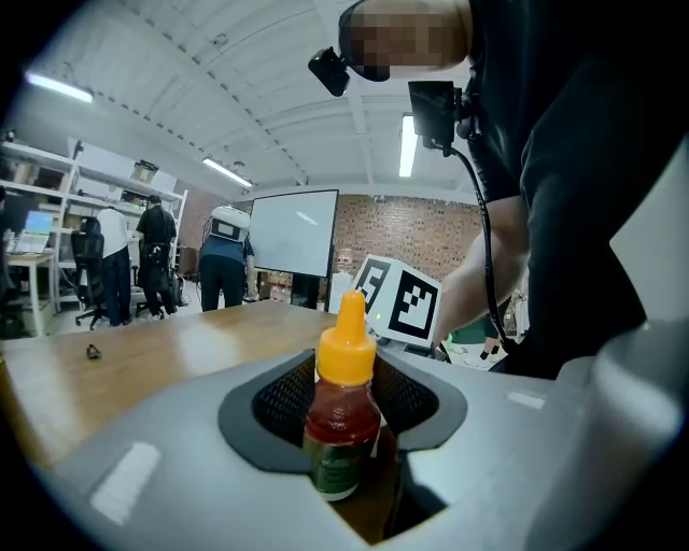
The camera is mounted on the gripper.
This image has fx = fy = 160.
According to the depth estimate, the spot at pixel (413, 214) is 10ft from the camera.
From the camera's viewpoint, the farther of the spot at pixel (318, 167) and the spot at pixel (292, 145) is the spot at pixel (318, 167).
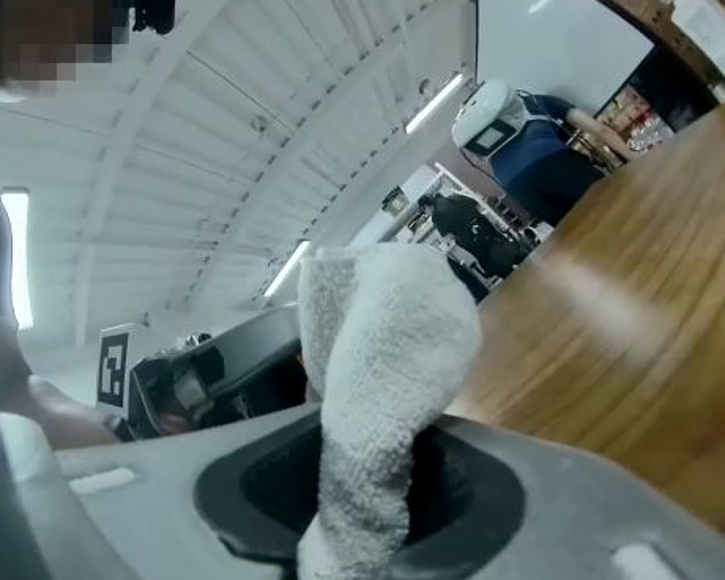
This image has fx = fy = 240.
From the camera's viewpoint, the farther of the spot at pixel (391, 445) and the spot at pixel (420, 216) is the spot at pixel (420, 216).
